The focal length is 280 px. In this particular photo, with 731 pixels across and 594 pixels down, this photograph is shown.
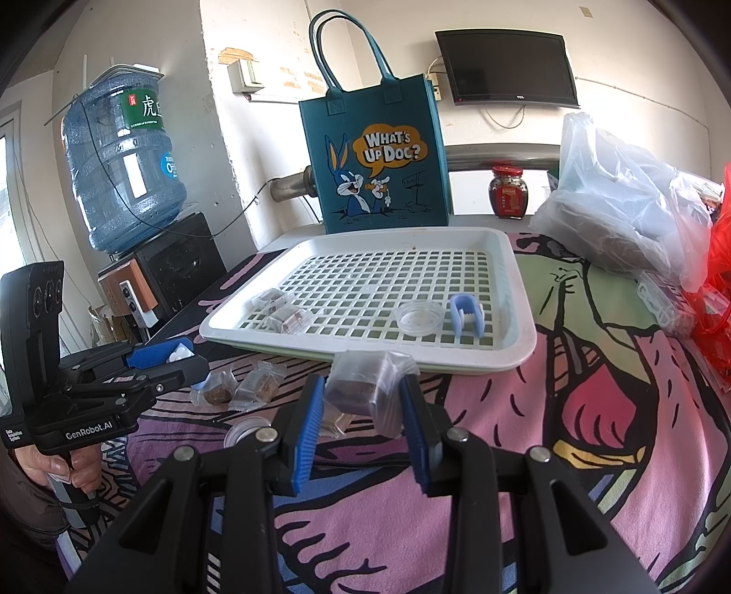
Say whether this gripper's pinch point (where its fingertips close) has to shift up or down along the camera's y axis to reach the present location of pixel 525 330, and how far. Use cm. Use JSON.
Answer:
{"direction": "up", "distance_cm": 2.1}

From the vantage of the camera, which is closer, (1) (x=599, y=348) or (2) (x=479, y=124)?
(1) (x=599, y=348)

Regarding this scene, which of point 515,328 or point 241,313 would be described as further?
point 241,313

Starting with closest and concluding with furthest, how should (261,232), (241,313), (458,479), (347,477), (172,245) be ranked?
(458,479), (347,477), (241,313), (172,245), (261,232)

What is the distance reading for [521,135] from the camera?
1.151 meters

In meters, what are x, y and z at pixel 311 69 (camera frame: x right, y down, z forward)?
(-0.190, -0.893, 0.752)

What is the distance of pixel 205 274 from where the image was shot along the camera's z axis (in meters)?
0.558

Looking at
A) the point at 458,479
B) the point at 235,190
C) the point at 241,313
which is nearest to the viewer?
the point at 458,479

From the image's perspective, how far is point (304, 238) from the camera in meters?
0.594

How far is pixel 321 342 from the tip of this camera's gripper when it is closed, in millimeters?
79

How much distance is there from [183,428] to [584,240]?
19.46 inches

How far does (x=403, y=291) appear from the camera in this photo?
0.293m

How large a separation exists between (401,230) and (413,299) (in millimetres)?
147

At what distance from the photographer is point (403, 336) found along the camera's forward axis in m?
0.231

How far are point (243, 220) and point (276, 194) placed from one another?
124 millimetres

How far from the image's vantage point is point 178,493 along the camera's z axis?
4.6 cm

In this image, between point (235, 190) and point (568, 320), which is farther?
point (235, 190)

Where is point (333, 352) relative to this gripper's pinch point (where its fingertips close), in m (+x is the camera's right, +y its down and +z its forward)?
(-0.021, -0.006, 0.063)

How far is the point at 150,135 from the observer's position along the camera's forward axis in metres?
0.356

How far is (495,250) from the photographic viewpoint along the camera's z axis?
314 millimetres

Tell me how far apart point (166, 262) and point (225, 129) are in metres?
0.316

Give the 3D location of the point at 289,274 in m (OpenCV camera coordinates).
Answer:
(-0.105, -0.050, 0.399)

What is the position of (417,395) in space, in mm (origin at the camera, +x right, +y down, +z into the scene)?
(20, 32, 99)

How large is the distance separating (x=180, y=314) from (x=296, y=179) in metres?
0.420

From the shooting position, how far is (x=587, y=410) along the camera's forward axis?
13.4 cm

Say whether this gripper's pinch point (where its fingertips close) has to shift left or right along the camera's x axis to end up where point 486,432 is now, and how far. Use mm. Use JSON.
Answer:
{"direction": "right", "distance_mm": 77}

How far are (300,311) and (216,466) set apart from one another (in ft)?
0.673
